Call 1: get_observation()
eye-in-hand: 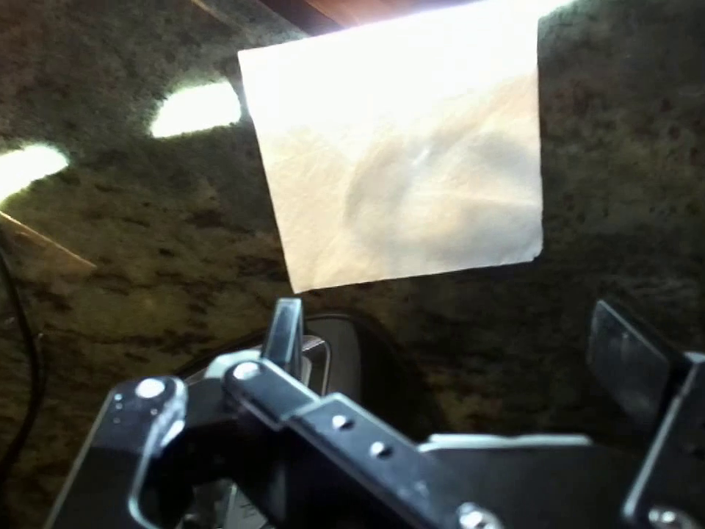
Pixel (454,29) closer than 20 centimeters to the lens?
nope
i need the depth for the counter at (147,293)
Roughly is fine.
Around 36 centimeters.
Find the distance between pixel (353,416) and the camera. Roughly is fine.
Maybe 9 centimeters.
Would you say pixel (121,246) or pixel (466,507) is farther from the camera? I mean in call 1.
Probably pixel (121,246).
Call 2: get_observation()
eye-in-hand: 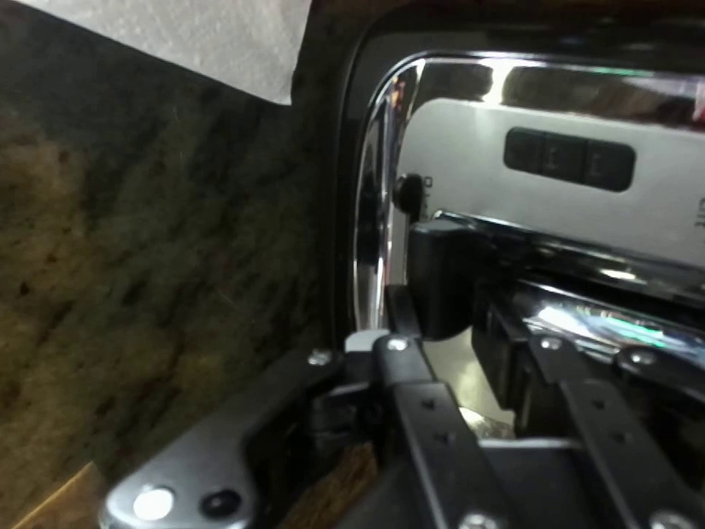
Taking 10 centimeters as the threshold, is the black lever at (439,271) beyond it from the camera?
yep
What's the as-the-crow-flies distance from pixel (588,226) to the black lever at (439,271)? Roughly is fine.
Around 4 centimeters.
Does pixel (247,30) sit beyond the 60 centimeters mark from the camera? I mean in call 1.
nope
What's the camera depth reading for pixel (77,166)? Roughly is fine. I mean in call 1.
The camera is 32 centimeters from pixel (77,166).
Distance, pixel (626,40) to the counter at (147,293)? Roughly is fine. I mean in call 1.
I get 32 centimeters.
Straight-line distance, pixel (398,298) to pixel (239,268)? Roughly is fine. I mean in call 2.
8 centimeters or so.
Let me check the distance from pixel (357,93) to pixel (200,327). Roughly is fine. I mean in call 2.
Around 11 centimeters.
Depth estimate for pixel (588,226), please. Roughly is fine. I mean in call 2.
Approximately 15 centimeters.
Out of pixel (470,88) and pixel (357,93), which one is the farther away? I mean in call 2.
Pixel (357,93), it's more distant.
